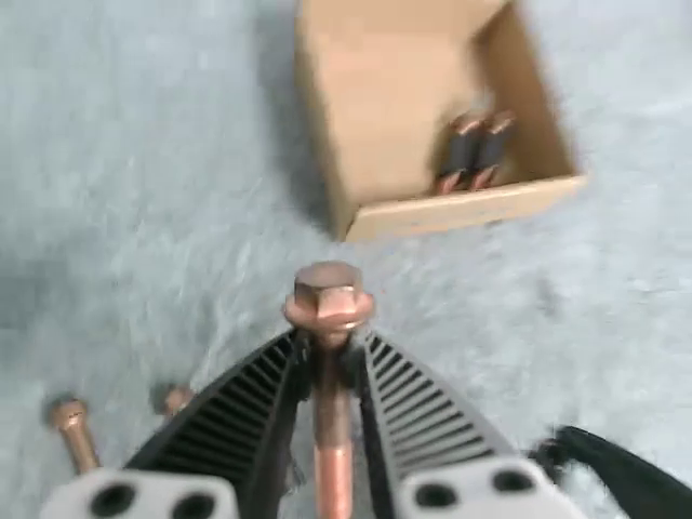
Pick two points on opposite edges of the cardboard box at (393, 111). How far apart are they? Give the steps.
Real size ≈ 15.7 cm
Endpoints: (312, 125), (542, 86)
Size in the image = √((542 - 312)² + (125 - 86)²) = 233 px
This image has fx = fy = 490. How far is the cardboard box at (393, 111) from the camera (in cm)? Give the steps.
Depth = focal length × real size / size in the image = 490 × 15.7 / 233 = 33.0 cm
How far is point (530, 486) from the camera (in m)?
0.075
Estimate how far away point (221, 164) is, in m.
0.301
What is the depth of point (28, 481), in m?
0.239
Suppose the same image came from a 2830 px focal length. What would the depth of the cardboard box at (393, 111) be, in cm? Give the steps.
Depth = focal length × real size / size in the image = 2830 × 15.7 / 233 = 190.7 cm
